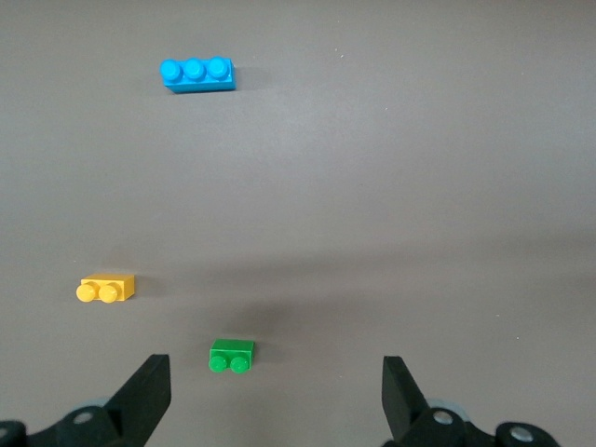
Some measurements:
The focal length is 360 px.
The left/right gap between the gripper fingers and the yellow block seen at (110, 288) measures 26.4 centimeters left.
The yellow block seen at (110, 288) lies ahead of the gripper tips, along the gripper axis, by 34.7 centimeters.
To line the gripper up with the green brick seen at (235, 354), it needs to move 8.9 centimeters left.
Only counting the approach direction, the green brick seen at (235, 354) is forward of the fingertip plane by 36.5 centimeters.
